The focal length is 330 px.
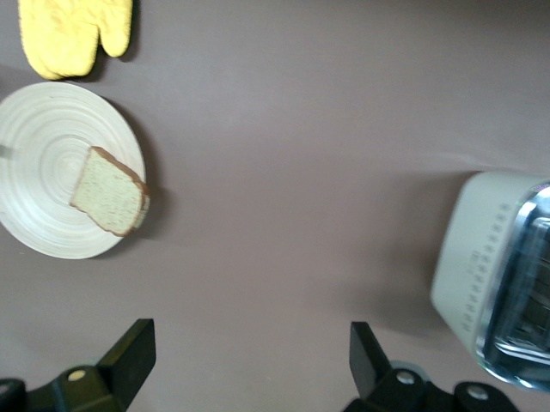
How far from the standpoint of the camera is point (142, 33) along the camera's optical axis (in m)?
0.550

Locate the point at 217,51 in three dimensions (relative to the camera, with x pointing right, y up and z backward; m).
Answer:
(-0.097, 0.254, -0.541)

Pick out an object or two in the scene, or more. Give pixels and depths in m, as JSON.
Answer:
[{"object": "toaster", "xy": [495, 266], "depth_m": 0.383}]

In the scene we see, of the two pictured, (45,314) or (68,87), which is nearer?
(68,87)

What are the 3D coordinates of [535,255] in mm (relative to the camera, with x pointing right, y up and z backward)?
(286, -53, -364)

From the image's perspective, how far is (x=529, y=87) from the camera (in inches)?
19.61

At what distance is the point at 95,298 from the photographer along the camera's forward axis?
2.103 feet

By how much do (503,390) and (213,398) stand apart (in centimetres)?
52.6

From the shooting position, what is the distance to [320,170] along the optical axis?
0.553 meters

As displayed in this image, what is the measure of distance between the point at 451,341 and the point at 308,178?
14.86 inches

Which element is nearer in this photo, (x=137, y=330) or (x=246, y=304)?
(x=137, y=330)

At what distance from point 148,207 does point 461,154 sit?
539 millimetres

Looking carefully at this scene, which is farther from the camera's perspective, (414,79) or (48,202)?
(48,202)

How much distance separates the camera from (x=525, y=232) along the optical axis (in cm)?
36.1

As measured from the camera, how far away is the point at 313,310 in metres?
0.593

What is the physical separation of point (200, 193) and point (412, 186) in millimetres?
357

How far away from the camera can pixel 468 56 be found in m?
0.500

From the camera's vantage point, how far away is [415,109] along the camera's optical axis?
20.51 inches
